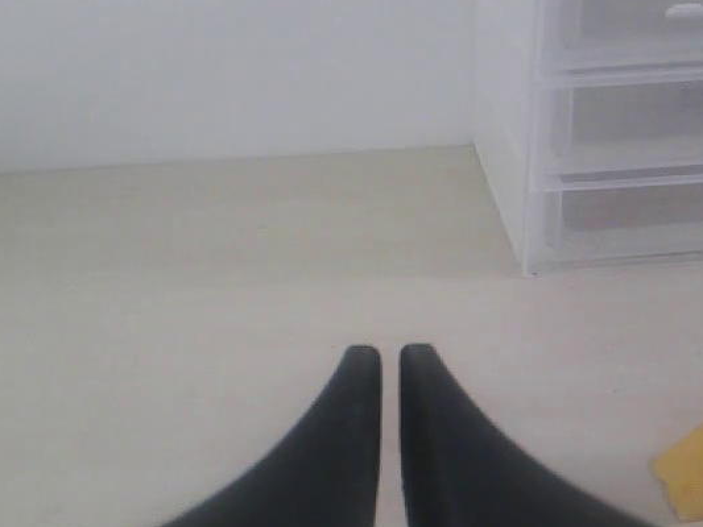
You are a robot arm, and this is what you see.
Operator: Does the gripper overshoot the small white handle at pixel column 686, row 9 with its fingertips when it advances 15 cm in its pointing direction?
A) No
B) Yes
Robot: A)
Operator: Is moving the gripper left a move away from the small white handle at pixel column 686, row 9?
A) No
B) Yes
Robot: B)
